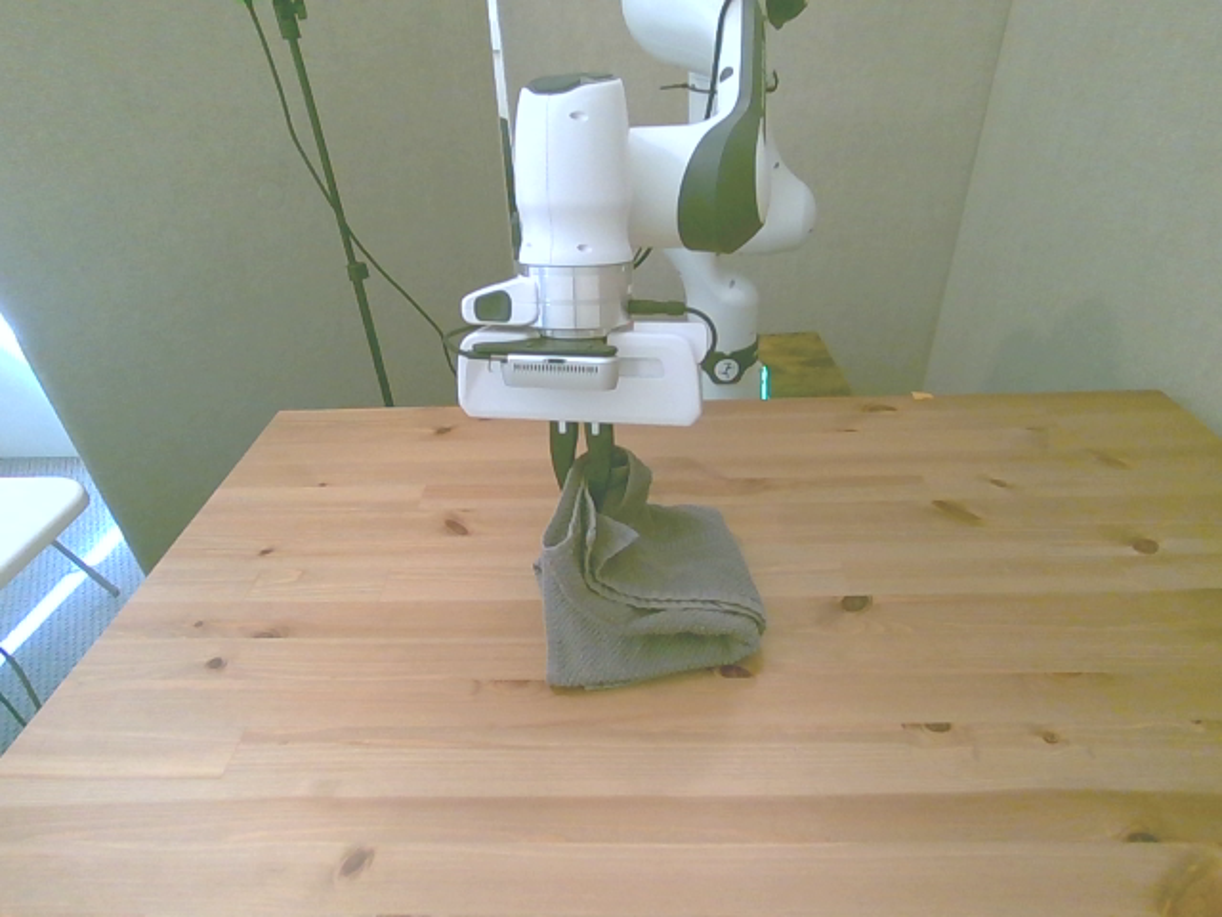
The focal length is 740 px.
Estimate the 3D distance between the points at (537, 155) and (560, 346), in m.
0.136
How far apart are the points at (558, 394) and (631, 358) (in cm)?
6.6
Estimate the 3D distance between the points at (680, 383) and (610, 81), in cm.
21.7
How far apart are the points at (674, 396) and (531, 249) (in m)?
0.154
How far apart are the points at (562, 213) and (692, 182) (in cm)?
10.8
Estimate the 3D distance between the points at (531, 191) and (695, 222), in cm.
13.0
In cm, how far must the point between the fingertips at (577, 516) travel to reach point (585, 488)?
3.6
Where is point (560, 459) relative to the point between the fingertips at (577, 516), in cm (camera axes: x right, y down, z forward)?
-1.3, -5.0, -2.9
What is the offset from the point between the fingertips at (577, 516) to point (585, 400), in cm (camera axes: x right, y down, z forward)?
0.9, -9.8, -5.9
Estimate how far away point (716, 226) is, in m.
0.564
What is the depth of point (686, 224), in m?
0.573
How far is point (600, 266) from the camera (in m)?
0.536
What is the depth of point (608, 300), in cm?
54.8
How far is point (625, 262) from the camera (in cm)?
55.9
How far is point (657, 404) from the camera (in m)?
0.580
